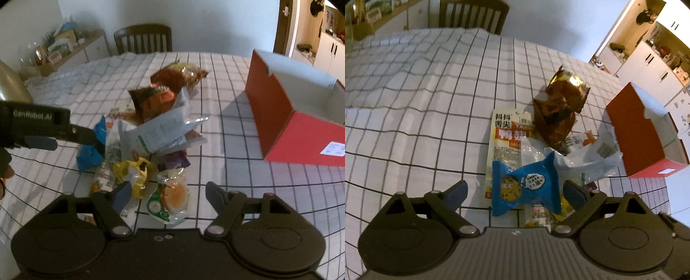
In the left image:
Estimate the distance between the camera and the wooden chair @ column 143, row 39. In millimetres, please. Just the number. Answer: 965
Which lies at the greater depth: the surface at column 285, row 39 or the surface at column 218, row 261? Answer: surface at column 285, row 39
How far do you reckon the wooden chair @ column 143, row 39 is from the yellow wrapper @ column 134, row 172, in millimetres? Just the number. Answer: 1136
Depth reading at the surface at column 256, row 209, in millimetres? Just the number. Answer: 74
Kindly provide the distance between the surface at column 285, row 39 and the orange round snack @ column 172, row 197. In millimetres, please. Just the number. Answer: 3274
Report the depth value at the yellow wrapper @ column 134, row 172. In millimetres, please. Just the number. Answer: 190
